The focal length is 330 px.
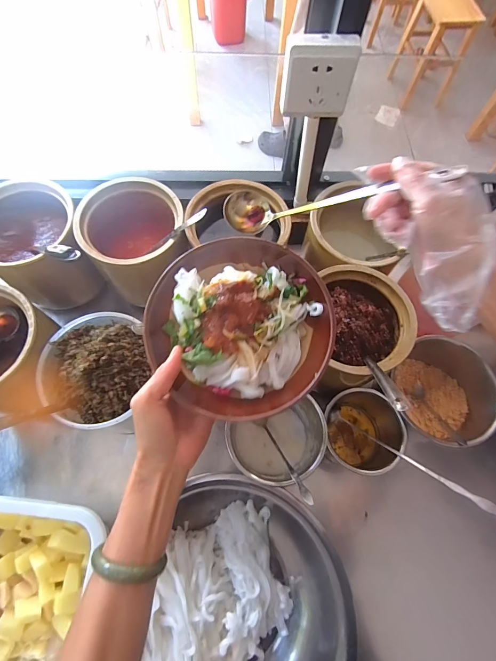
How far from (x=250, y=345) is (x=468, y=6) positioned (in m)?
2.565

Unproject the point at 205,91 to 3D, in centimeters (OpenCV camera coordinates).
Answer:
(-24.7, -137.6, 191.1)

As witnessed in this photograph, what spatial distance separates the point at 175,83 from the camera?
72.85 inches

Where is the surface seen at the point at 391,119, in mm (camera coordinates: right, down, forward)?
(924, -1359, 2134)

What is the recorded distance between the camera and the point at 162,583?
1.364 feet

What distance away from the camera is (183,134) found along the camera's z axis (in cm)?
204.1

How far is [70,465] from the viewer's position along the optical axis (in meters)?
0.528

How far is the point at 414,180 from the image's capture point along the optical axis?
31.4cm

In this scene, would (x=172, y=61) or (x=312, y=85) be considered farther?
(x=172, y=61)

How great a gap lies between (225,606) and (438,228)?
523mm

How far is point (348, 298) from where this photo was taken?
1.538ft

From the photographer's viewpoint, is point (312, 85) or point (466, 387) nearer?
point (312, 85)

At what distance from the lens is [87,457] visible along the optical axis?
1.740 feet

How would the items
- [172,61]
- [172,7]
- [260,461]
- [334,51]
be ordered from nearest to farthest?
[334,51] → [260,461] → [172,7] → [172,61]

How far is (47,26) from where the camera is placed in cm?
141.1

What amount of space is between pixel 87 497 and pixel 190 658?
0.823 ft

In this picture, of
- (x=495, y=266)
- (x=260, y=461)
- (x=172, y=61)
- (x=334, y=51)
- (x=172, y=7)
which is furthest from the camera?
(x=172, y=61)

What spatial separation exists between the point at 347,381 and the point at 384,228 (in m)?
0.242

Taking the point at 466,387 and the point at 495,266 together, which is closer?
the point at 495,266

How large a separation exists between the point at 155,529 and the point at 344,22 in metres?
0.563

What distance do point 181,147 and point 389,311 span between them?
2.022 meters

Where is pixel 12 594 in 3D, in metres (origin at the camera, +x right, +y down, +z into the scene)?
(-0.289, 0.324, 0.407)

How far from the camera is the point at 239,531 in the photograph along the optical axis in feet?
1.545
